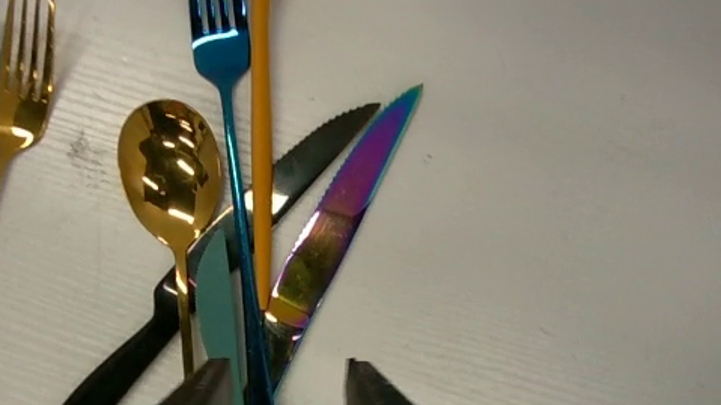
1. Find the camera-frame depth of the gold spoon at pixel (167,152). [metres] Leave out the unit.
0.221
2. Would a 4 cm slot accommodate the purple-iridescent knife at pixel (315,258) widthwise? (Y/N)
Y
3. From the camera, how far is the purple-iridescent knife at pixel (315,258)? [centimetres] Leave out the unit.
23.8
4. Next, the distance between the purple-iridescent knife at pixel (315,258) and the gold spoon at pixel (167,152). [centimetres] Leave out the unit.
7.0
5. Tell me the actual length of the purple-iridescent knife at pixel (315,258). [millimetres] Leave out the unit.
114
